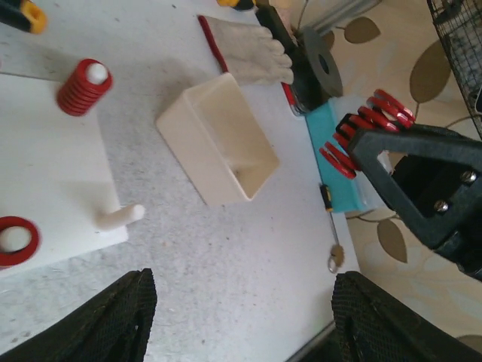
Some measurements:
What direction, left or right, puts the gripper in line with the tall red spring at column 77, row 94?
Left
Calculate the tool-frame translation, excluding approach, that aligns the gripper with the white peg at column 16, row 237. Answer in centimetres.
13.4 centimetres left, 2.9 centimetres down
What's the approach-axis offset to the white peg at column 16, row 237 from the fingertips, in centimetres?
6.5 centimetres
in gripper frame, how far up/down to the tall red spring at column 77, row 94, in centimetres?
3.4 centimetres up
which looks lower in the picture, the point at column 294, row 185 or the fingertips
The fingertips
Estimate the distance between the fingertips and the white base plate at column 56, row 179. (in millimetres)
223 millimetres
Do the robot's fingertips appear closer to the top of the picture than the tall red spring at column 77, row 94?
No
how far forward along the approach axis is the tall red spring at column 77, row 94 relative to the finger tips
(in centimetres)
18.0 centimetres
